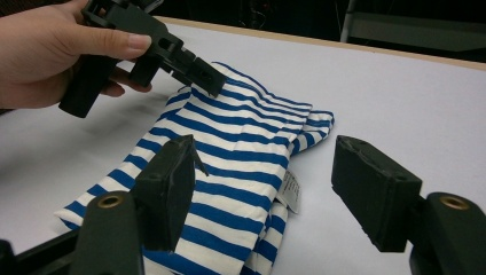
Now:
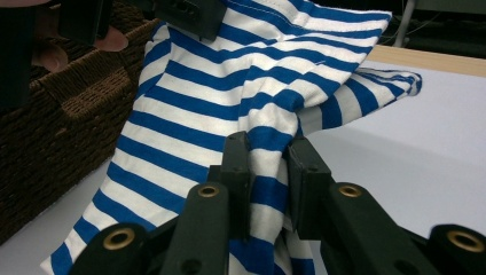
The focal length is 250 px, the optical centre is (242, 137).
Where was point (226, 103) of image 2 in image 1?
moved
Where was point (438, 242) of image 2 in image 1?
on the gripper
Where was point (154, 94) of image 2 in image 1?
moved
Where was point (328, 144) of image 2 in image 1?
hidden
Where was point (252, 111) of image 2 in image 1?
moved
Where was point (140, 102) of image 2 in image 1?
moved
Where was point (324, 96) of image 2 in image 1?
moved
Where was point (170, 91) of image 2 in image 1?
moved
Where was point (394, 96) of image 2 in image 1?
moved
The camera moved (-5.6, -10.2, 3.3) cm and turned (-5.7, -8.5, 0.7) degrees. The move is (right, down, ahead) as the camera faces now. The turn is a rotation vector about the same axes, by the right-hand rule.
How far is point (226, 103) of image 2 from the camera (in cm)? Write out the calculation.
Match in image 1: it moved, so can't triangulate
Depth by eye ~ 13.9 cm
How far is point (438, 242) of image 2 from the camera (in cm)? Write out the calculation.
Match in image 1: it moves with the camera, so can't triangulate
Depth by eye ~ 5.5 cm
